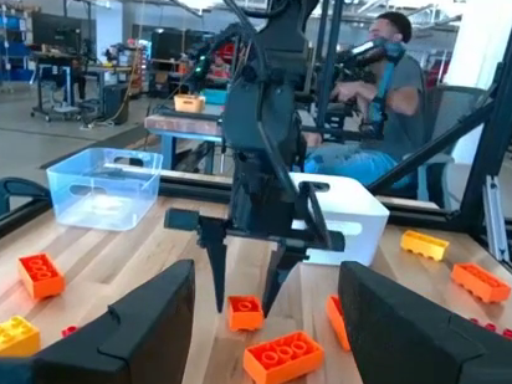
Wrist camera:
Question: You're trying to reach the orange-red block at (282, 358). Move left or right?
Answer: right

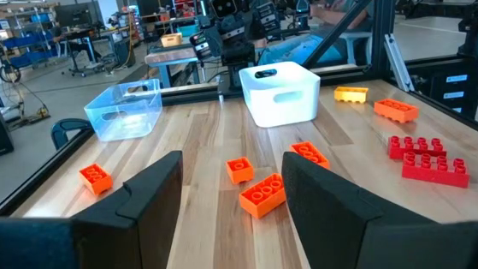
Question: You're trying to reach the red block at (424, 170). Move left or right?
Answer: right

